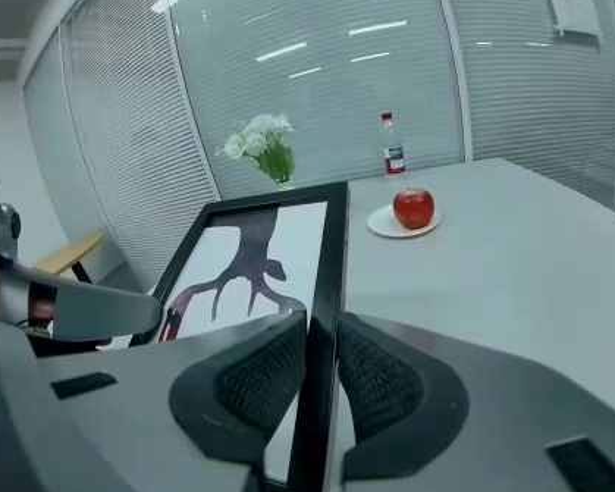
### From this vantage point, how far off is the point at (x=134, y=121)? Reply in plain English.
From the lens, the point at (x=134, y=121) is about 88.1 cm away.

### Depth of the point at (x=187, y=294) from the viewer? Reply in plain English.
The point at (x=187, y=294) lies at roughly 16.3 cm from the camera.

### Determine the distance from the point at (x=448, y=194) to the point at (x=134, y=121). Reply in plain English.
The direct distance between the point at (x=448, y=194) and the point at (x=134, y=121) works out to 142.7 cm.

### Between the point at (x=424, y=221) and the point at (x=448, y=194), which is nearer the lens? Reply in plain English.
Of the point at (x=448, y=194) and the point at (x=424, y=221), the lower depth value goes to the point at (x=424, y=221).

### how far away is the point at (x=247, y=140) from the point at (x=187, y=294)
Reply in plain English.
Going straight from the point at (x=187, y=294) to the point at (x=247, y=140) covers 33.4 cm.

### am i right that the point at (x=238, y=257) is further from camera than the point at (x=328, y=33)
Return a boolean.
False

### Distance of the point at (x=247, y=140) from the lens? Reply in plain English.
The range from the camera to the point at (x=247, y=140) is 39.3 cm.

